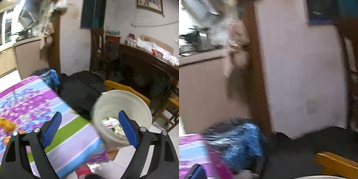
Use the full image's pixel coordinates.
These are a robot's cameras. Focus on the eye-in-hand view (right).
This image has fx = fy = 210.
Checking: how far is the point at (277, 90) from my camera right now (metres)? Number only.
1.29
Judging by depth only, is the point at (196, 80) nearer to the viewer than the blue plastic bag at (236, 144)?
No.
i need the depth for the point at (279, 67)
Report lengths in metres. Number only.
1.28
